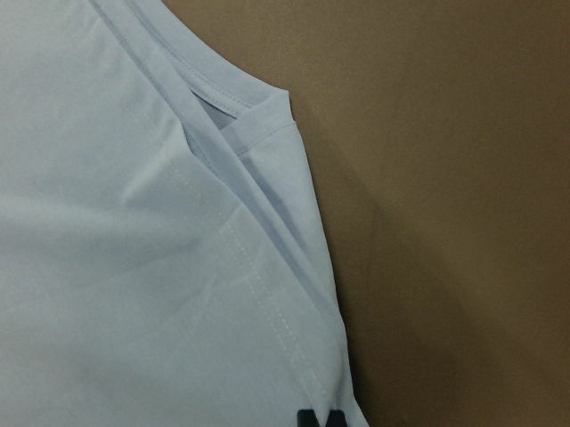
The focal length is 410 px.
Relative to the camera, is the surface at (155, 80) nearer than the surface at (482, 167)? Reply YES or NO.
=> NO.
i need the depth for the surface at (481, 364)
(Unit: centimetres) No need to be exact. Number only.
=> 18
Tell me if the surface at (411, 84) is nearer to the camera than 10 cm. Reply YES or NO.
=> NO.
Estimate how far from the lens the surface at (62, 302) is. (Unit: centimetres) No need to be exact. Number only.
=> 21
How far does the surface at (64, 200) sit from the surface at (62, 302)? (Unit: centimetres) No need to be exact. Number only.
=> 5
